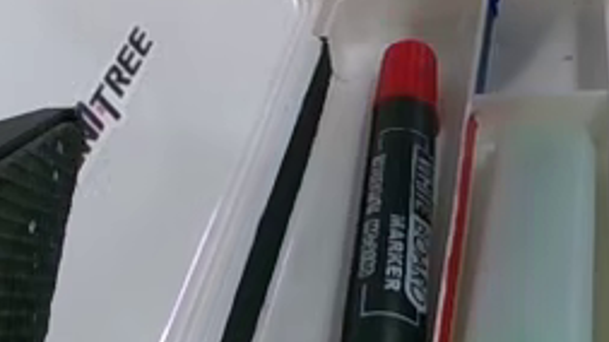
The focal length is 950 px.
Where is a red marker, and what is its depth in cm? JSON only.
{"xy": [386, 323], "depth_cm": 21.2}
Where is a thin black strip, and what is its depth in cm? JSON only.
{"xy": [237, 335], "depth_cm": 22.9}
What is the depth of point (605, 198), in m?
0.238
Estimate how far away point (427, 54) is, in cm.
28.8
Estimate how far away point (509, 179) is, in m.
0.244
